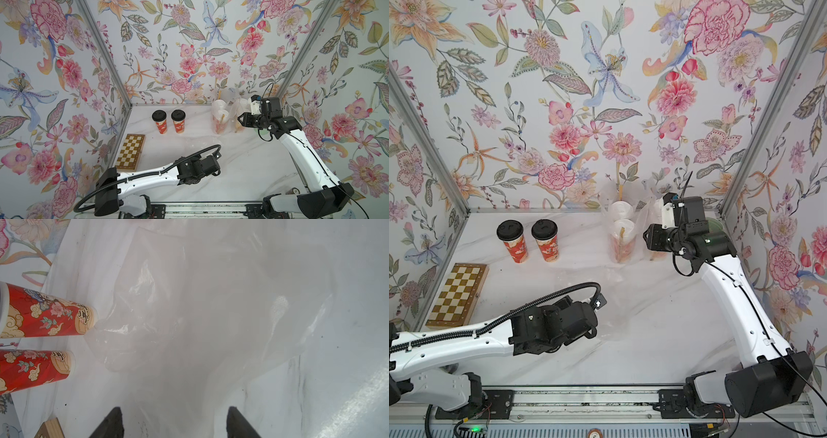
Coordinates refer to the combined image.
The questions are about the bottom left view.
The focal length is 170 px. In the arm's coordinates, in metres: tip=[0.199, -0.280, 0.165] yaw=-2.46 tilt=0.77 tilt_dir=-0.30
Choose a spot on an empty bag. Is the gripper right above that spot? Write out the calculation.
Empty bag: at (211, 316)
Spot straight below the gripper: (231, 376)
Error right in the image ≈ -0.024 m
Error up in the image ≈ 0.077 m
Image right, in the arm's axes = (cos(yaw), sin(yaw)) = (cos(-2.46), sin(-2.46)) = (-0.777, -0.630)
Image up, in the arm's axes = (-sin(yaw), cos(yaw)) = (0.630, -0.777)
Move = error right · image right + error up · image up = -0.024 · (-0.777, -0.630) + 0.077 · (0.630, -0.777) = (0.067, -0.045) m
Target = tip + move = (0.199, -0.280) + (0.067, -0.045) = (0.266, -0.325) m
Length of the move = √(0.067² + (-0.045)²) = 0.081 m
Lined up (within 0.02 m)? 0.081 ≥ 0.02, so no
